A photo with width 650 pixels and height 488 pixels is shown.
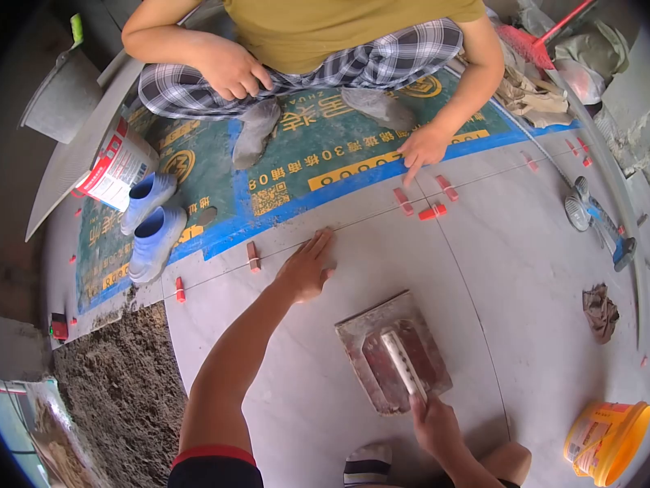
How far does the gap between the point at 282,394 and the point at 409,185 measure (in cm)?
56.4

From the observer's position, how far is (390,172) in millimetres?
583

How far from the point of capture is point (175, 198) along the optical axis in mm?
685

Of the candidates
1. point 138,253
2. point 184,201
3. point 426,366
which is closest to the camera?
point 426,366

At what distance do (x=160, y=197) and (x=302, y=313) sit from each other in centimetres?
56.6

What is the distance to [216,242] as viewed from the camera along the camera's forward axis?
611mm

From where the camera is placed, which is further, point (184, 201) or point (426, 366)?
point (184, 201)

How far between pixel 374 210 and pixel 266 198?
273mm

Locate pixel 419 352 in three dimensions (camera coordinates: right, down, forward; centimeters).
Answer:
(16.6, 19.3, 39.1)

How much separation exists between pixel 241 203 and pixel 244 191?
38 mm

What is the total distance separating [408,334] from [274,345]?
0.944ft

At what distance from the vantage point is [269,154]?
2.162 feet

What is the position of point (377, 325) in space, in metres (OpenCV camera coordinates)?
(0.093, 0.144, 0.421)

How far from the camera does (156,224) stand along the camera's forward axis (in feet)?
1.890

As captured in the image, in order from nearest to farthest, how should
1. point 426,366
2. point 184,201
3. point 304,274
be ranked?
1. point 426,366
2. point 304,274
3. point 184,201

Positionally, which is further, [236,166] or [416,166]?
[236,166]

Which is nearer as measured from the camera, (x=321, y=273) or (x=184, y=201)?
(x=321, y=273)

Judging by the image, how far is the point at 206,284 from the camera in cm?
58.1

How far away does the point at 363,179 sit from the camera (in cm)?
59.2

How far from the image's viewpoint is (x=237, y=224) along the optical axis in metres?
0.615

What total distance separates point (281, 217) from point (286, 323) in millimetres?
250

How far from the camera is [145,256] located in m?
0.561

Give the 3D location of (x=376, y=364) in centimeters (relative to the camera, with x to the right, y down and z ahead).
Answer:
(8.9, 21.2, 39.7)
